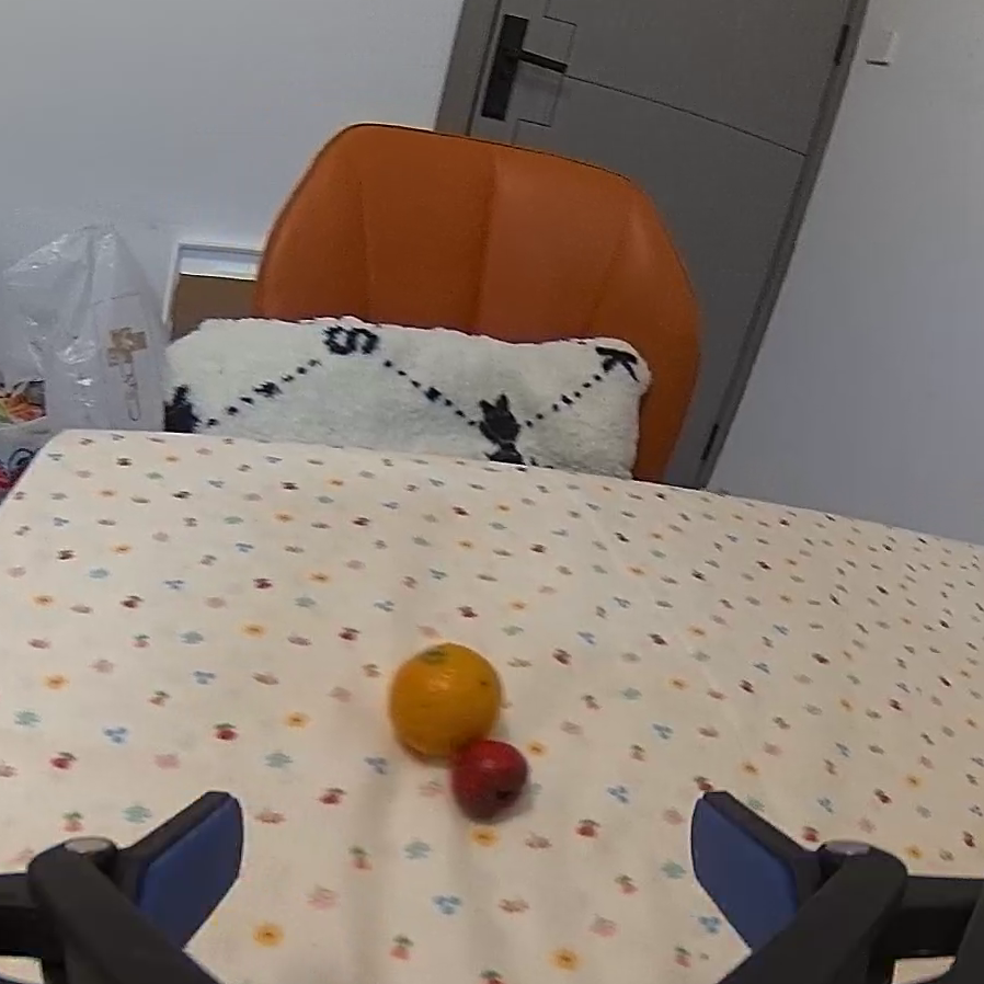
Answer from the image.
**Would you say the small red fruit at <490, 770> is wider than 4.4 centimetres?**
No.

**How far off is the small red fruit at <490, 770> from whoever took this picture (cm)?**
25.4 centimetres.

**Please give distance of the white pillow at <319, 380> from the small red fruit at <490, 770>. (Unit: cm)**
Around 51.4 centimetres, point to point.

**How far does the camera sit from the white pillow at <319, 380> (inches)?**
It's roughly 26.8 inches from the lens.

